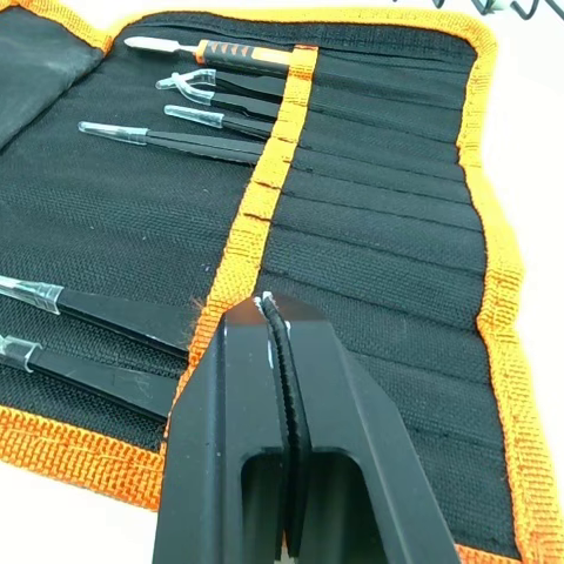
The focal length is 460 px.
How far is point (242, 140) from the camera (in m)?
0.171
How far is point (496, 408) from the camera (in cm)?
9.9
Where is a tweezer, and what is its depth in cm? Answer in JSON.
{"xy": [225, 149], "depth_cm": 16.2}
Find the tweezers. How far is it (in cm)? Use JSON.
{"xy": [154, 326], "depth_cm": 10.9}
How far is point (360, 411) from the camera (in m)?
0.063
